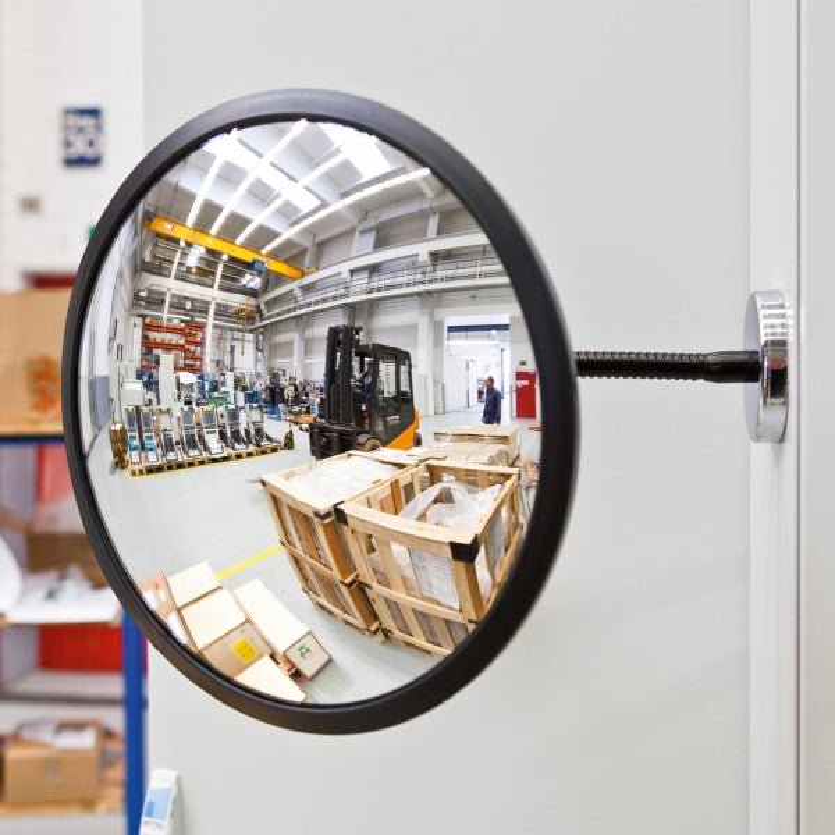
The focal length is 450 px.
Tell me the distance from the viewpoint to the convex mirror. Measure in millimeters. 223 millimetres.
Tell me the actual length of the chrome wall mount plate. Measure in millimeters. 81 millimetres.
Check whether the width of the convex mirror is under 100 millimetres. No.
Could you work out the distance between the chrome wall mount plate at <773, 366> and the convex mirror at <319, 408> (millimeters)? 233 millimetres.
